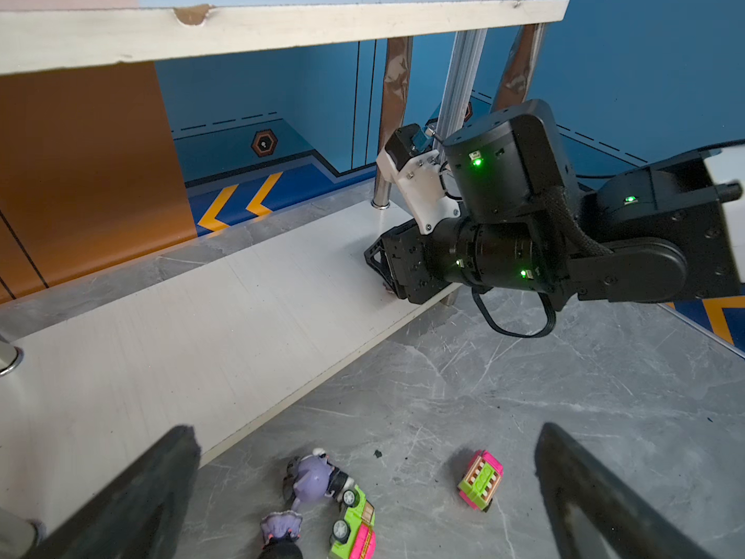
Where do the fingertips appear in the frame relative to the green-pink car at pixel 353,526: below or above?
above

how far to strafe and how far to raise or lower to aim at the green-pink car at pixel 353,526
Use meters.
0.008 m left and 0.235 m down

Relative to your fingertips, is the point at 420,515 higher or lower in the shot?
lower

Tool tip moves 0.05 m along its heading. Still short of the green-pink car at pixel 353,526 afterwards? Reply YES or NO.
YES

